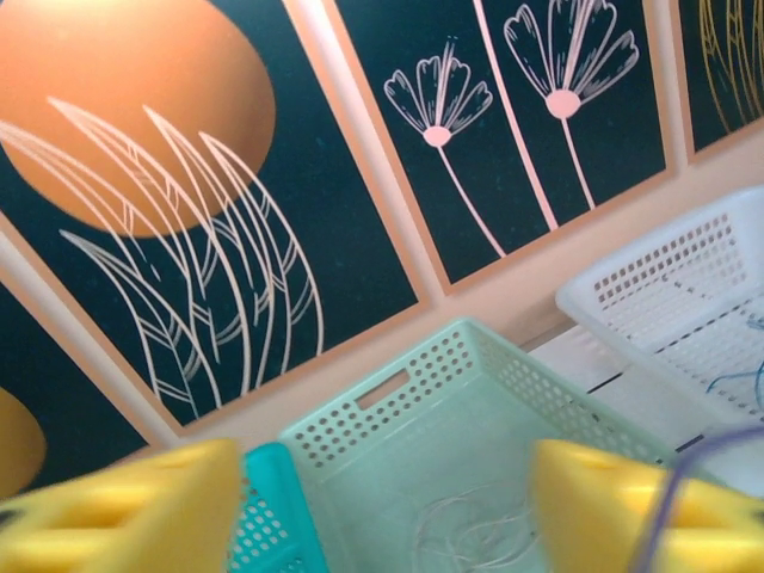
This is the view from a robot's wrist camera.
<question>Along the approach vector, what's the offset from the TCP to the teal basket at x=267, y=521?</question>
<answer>Close to 0.247 m.</answer>
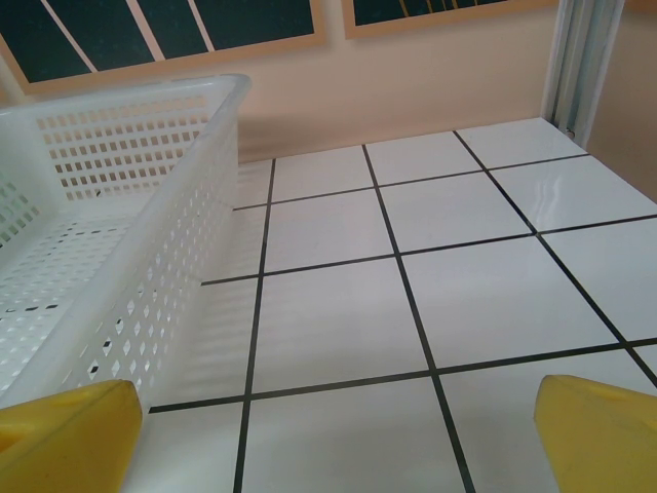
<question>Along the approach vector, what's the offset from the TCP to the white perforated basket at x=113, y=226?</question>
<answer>Close to 0.279 m.</answer>
